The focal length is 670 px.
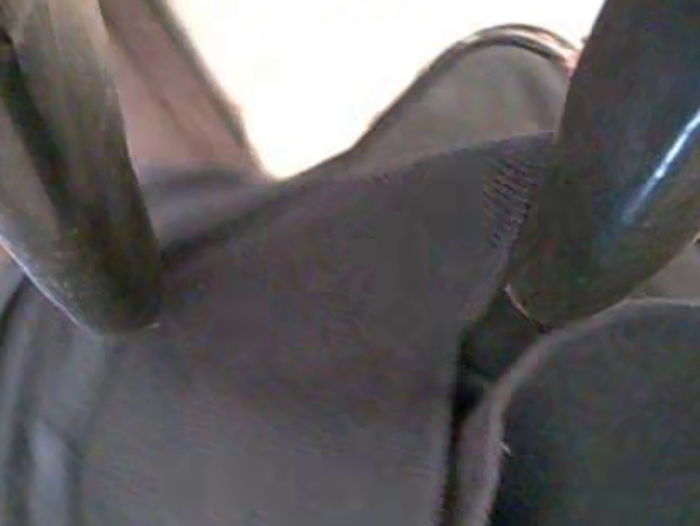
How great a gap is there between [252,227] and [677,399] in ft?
0.28

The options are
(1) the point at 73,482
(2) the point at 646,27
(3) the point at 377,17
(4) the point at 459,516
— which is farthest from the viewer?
(3) the point at 377,17

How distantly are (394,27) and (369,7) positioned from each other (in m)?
0.04

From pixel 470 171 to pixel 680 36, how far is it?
47 millimetres

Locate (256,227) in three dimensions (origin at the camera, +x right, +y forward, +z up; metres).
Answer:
(-0.016, 0.112, 0.006)

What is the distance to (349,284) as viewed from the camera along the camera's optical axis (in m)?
0.11

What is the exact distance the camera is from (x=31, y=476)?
12.1 centimetres

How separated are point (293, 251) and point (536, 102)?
31.4 cm

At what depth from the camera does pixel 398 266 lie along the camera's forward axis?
0.350 feet

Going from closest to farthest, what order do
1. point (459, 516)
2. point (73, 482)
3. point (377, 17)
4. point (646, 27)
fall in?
point (646, 27) < point (459, 516) < point (73, 482) < point (377, 17)

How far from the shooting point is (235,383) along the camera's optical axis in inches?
4.11

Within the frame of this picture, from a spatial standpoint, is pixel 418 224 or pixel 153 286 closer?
pixel 153 286

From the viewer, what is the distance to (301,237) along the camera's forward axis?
110mm

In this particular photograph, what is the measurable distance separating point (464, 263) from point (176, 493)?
0.195 feet

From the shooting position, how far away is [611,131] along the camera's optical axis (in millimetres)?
70

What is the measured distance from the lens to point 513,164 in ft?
0.35

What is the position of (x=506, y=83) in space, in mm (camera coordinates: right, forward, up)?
(89, 396, 102)

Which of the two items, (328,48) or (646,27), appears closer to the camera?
(646,27)

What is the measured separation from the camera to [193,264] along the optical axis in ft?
0.37

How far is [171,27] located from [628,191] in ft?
3.20

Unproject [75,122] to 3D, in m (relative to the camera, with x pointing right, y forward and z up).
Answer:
(-0.028, 0.069, 0.014)

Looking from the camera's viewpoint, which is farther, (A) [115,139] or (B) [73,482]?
(B) [73,482]

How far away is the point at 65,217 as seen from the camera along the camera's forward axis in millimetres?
70
